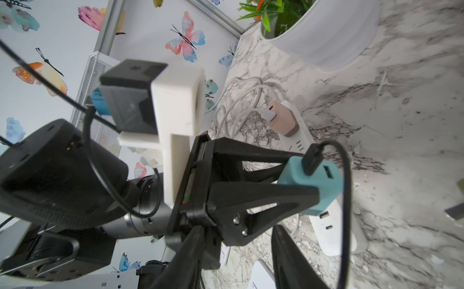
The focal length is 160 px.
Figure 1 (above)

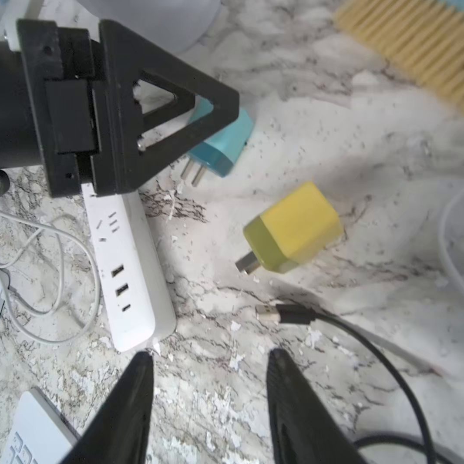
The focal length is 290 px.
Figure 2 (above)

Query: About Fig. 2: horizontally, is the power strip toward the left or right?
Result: Left.
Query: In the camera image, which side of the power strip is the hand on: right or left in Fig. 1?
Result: Left.
